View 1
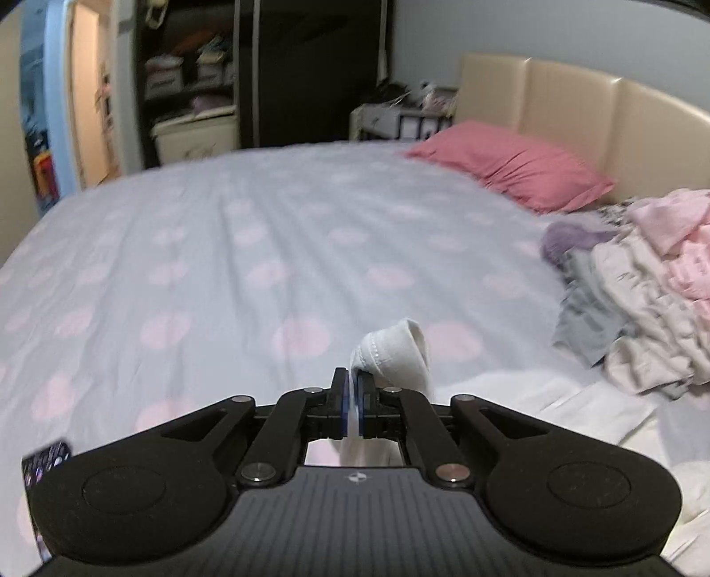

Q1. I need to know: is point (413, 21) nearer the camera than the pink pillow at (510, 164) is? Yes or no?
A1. No

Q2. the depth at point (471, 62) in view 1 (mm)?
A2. 1293

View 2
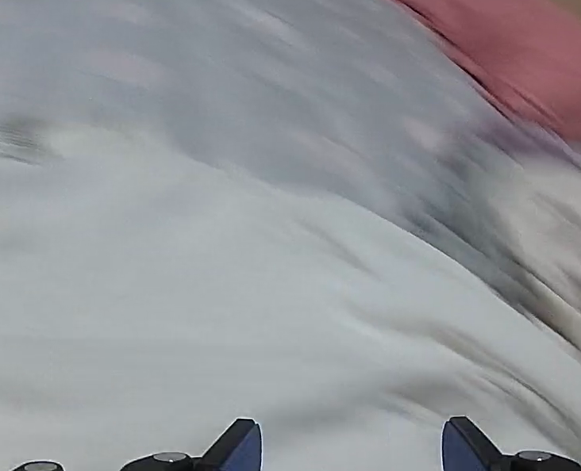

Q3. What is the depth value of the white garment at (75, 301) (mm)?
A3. 288

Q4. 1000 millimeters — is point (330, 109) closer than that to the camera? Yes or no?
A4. Yes

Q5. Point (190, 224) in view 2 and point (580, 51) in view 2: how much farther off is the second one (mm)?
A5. 541

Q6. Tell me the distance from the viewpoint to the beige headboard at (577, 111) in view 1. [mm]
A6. 914

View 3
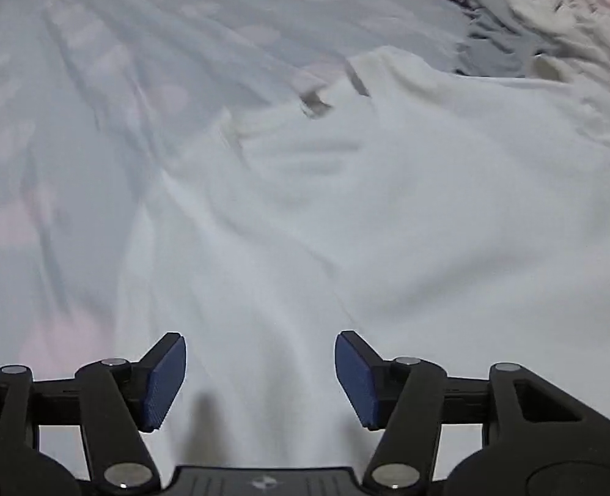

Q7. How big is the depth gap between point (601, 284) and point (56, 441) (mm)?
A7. 64

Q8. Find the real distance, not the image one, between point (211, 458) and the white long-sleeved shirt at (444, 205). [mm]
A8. 232

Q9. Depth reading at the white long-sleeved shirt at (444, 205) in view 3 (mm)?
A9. 324

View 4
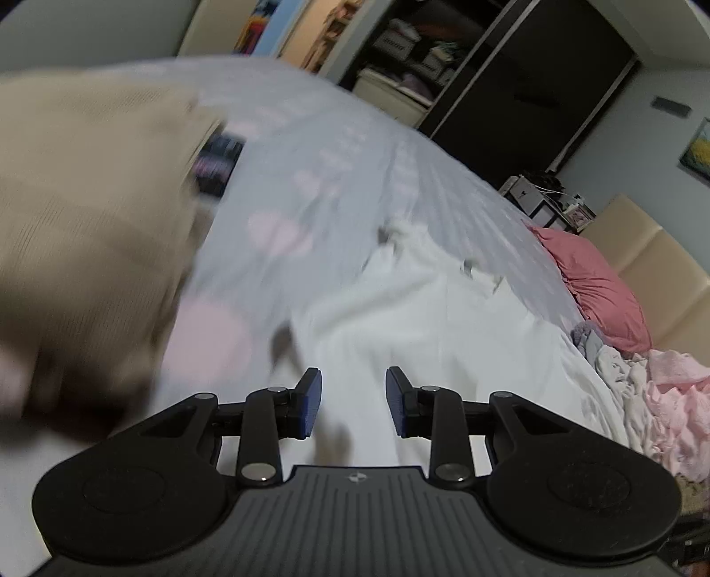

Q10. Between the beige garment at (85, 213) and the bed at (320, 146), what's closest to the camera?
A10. beige garment

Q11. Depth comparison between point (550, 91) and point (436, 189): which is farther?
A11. point (550, 91)

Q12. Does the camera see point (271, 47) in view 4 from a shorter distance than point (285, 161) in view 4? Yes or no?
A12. No

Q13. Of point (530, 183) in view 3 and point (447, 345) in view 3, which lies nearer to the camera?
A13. point (447, 345) in view 3

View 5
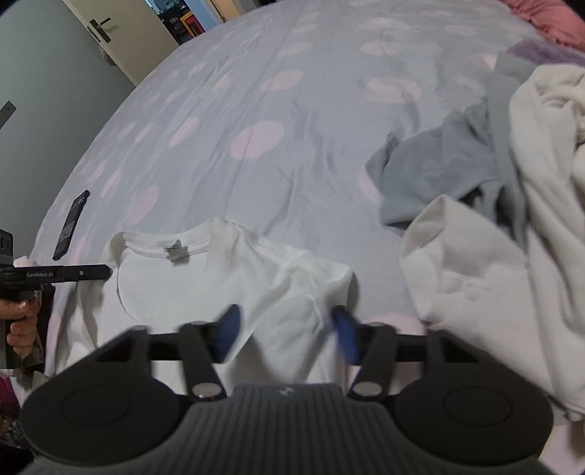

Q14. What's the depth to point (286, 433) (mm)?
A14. 46

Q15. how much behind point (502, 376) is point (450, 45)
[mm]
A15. 307

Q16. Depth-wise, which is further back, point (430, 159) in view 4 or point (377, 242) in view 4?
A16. point (430, 159) in view 4

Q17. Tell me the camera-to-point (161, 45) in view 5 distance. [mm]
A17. 1614

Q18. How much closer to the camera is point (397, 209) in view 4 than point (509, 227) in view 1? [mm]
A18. 138

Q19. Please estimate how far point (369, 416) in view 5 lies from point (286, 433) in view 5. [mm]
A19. 18

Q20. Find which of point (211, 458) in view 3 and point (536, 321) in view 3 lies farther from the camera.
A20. point (536, 321) in view 3

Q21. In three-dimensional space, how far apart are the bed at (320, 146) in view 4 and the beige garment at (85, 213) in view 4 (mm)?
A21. 535

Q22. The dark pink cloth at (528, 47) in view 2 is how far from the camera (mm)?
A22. 913

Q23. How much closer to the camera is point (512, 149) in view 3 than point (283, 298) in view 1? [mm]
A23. 57

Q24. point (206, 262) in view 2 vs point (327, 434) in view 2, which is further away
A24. point (206, 262) in view 2

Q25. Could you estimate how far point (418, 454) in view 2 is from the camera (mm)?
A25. 273

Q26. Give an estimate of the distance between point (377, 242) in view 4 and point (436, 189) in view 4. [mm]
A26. 454

